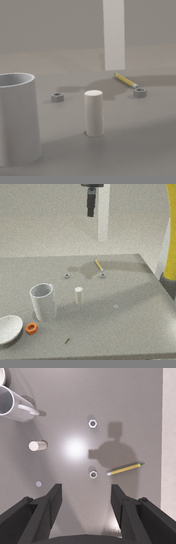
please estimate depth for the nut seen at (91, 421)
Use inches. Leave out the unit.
16
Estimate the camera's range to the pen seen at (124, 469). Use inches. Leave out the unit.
17
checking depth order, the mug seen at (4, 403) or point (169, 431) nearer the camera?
mug seen at (4, 403)
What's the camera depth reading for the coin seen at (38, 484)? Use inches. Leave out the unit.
17
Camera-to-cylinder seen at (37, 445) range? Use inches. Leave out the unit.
14
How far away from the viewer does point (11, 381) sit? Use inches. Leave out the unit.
16
